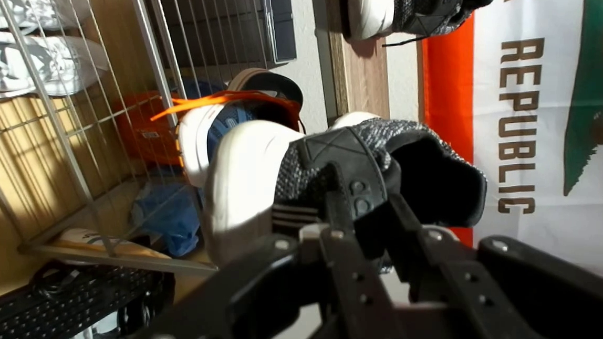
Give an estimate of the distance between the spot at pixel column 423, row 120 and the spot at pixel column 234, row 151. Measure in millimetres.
My estimate is 896 mm.

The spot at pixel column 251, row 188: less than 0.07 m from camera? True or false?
False

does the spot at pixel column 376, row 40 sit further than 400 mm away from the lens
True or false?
True

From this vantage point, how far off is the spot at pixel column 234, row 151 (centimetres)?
Its depth is about 17 cm.

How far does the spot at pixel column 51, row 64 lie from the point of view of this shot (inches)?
Estimated at 25 in.

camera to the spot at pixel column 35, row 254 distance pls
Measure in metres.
0.67 m from the camera.

